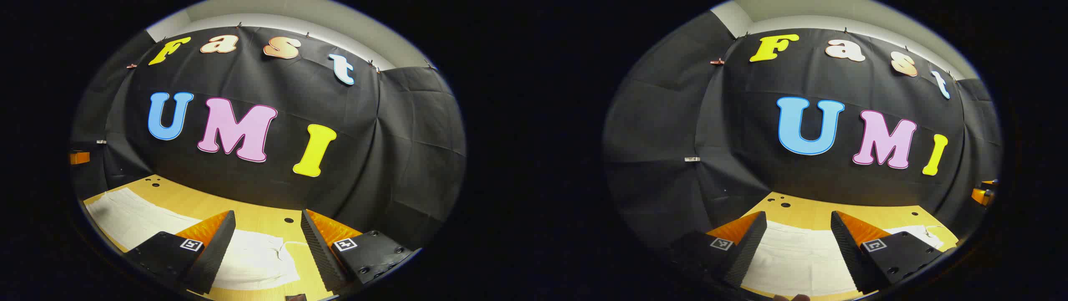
Operator: What's the camera's distance to the drawstring at (298,243)?
Robot: The depth is 0.435 meters.
Operator: Is point (250,120) more distant from the camera than 0.2 meters? Answer yes or no.
Robot: Yes
Operator: What's the straight distance from the drawstring at (298,243) over to point (249,239)?
Robot: They're about 0.206 meters apart.
Operator: Identify the one closer to the camera: point (339,194) or point (331,137).
Robot: Point (331,137) is nearer the lens.
Operator: distance from camera to point (203,186)?
Robot: The camera is 0.699 meters from point (203,186).
Operator: I want to know how far point (249,239) is from the camera.
Robot: That's 0.428 meters.
